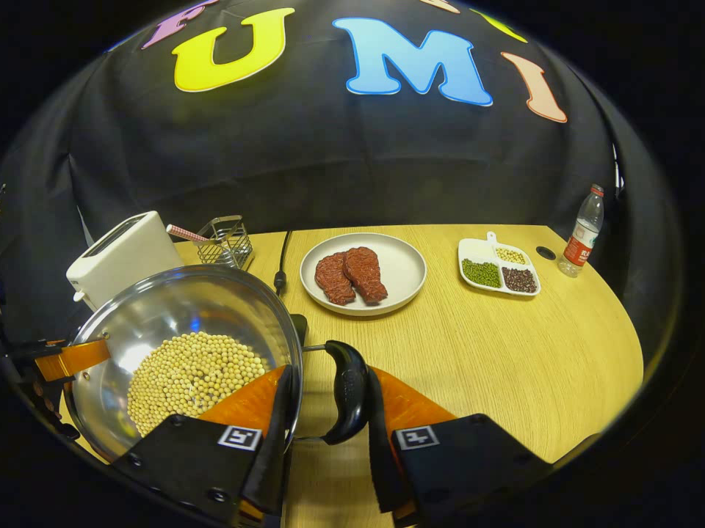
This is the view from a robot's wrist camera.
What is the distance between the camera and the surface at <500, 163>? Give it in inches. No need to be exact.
Roughly 18 inches from the viewpoint.
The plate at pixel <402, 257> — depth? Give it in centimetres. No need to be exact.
The depth is 42 centimetres.
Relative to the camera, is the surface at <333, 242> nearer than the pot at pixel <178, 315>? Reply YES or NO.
NO
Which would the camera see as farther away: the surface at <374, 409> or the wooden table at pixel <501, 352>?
The wooden table at pixel <501, 352>, I'd say.
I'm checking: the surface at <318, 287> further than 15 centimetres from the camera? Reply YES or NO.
YES
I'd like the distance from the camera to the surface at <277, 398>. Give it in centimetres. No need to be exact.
9 centimetres, roughly.
